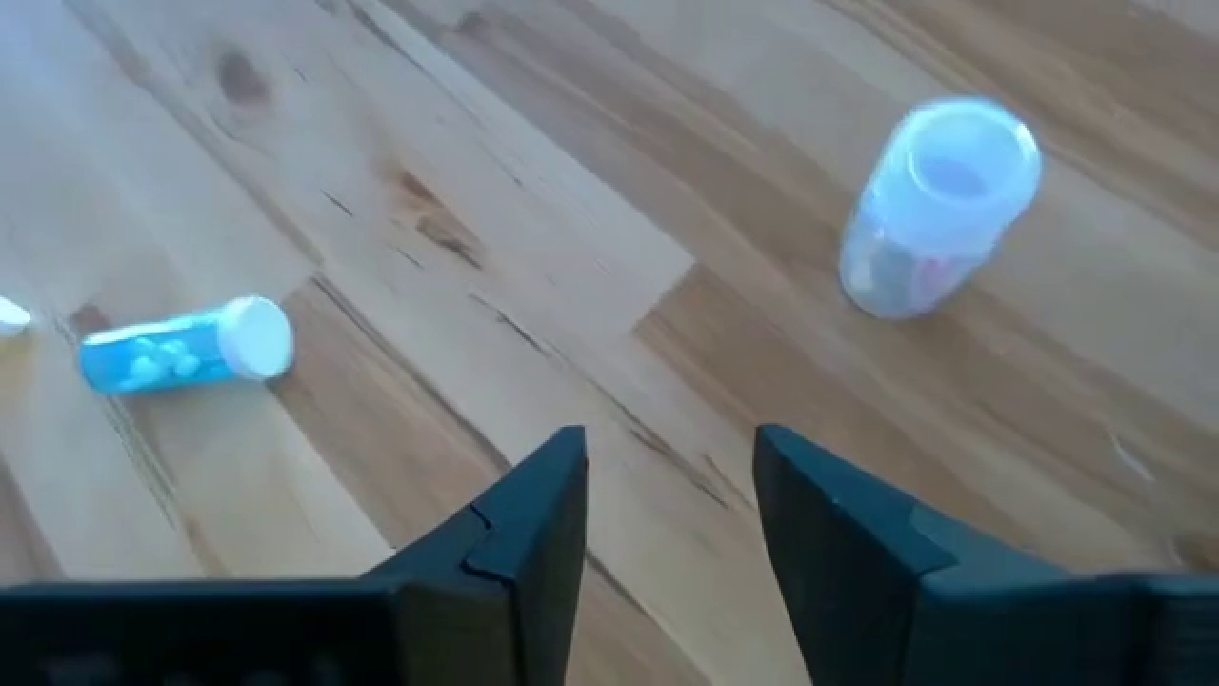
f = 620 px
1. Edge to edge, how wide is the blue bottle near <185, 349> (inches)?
The blue bottle near <185, 349> measures 1 inch across.
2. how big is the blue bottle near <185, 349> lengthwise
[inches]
End to end, the blue bottle near <185, 349> spans about 3 inches.
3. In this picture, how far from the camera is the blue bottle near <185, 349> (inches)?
From where the picture was taken, the blue bottle near <185, 349> is about 8 inches away.
